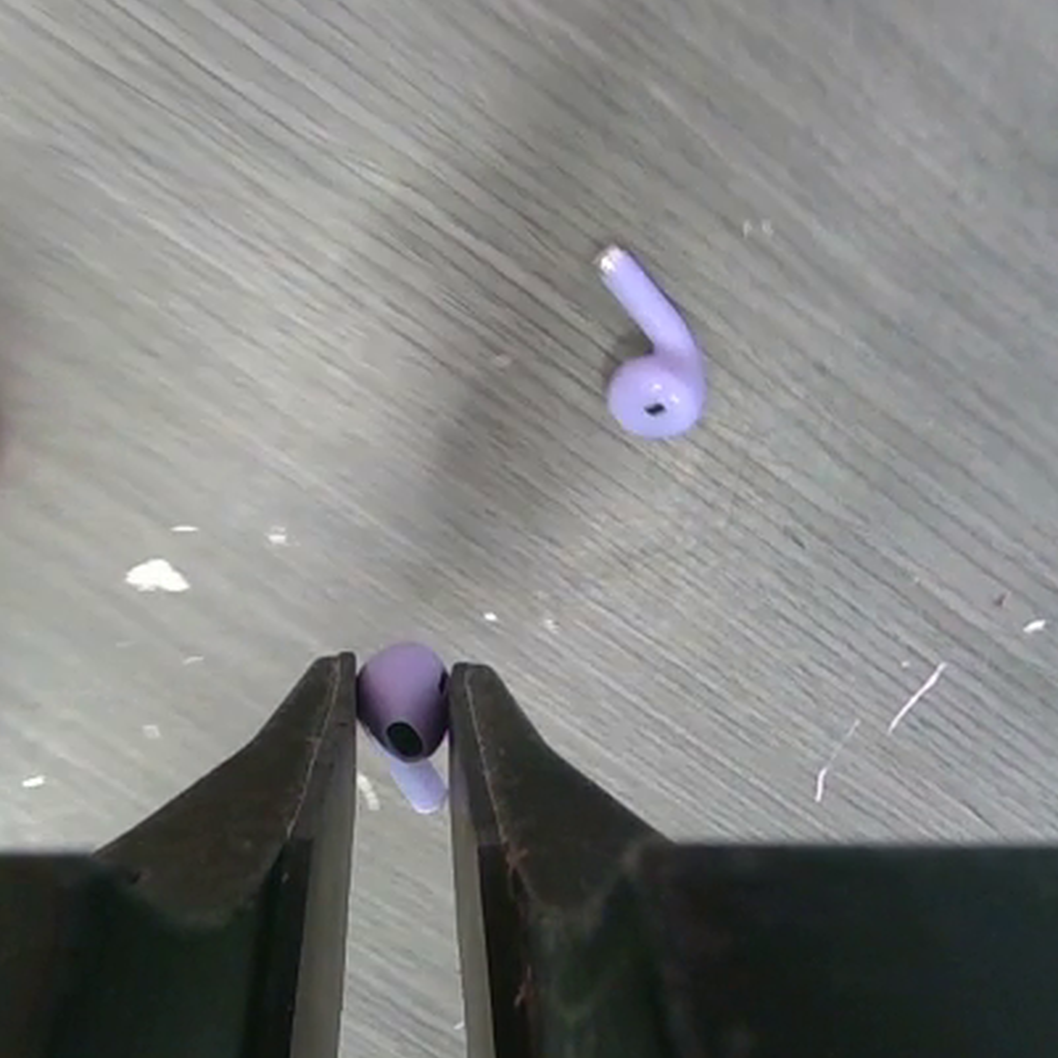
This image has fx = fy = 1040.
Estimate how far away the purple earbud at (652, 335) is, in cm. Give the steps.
True size ≈ 2.7 cm
Edge pixels: (648, 275), (660, 436)
Apparent size = sqrt((660 - 648)^2 + (436 - 275)^2) = 161 px
Distance from the camera = focal length * true size / apparent size = 1040 * 2.7 / 161 = 17.4 cm
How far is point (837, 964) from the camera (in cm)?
3.1
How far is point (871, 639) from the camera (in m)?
0.200
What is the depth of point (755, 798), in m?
0.216
